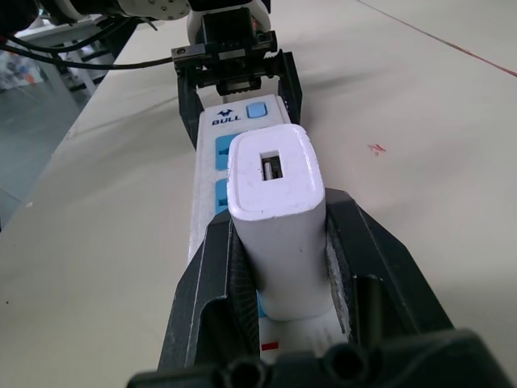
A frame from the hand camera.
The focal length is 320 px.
the white charger located at [275, 182] length (m): 0.06
the white charger located at [275, 182] span across (m): 0.02
sensor-to-white charger located at [275, 182] distance (m): 0.08
